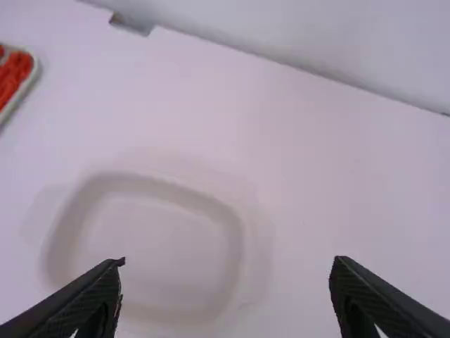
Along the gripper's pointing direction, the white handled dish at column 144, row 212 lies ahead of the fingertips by 7.7 inches.
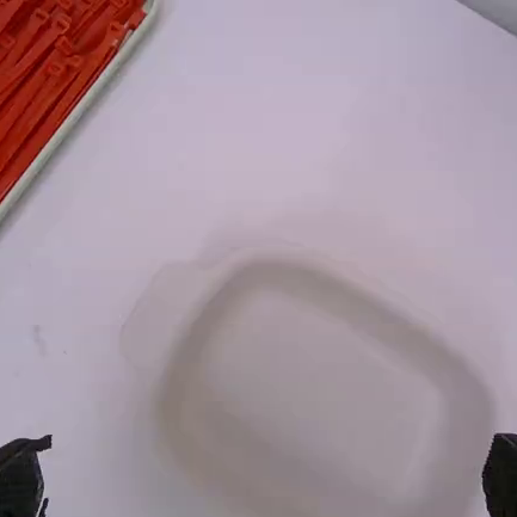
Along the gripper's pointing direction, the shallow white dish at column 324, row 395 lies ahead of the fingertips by 6.3 inches.
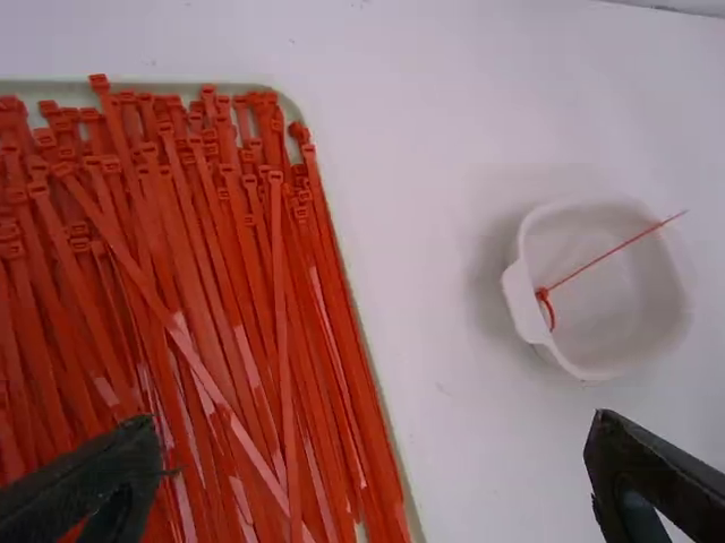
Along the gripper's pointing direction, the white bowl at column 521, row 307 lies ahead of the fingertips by 8.0 inches.
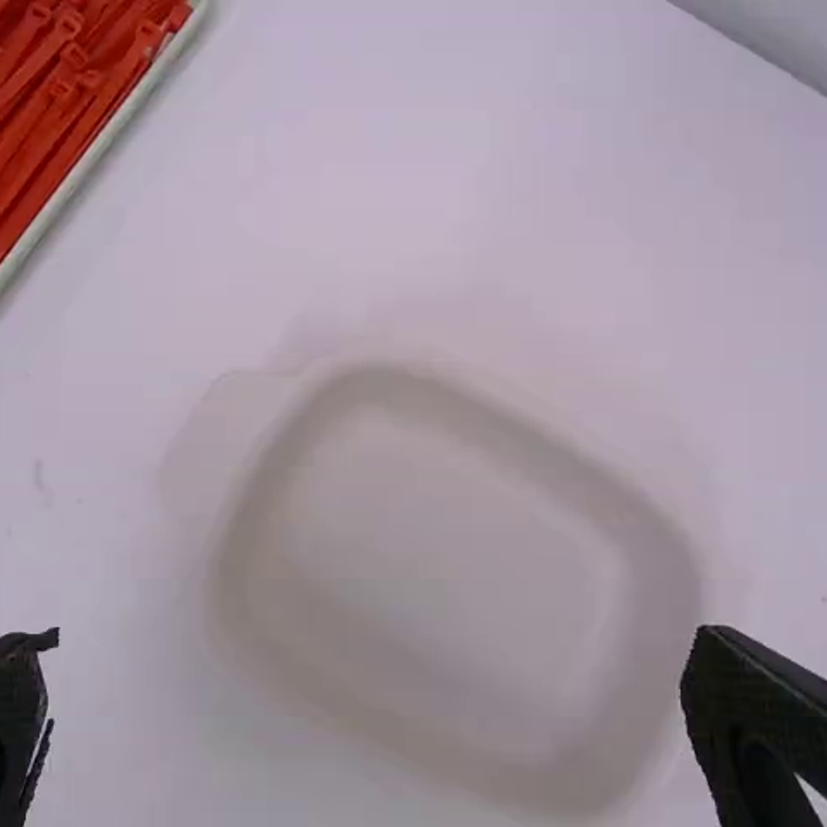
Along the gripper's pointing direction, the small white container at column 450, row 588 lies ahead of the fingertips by 6.1 inches.
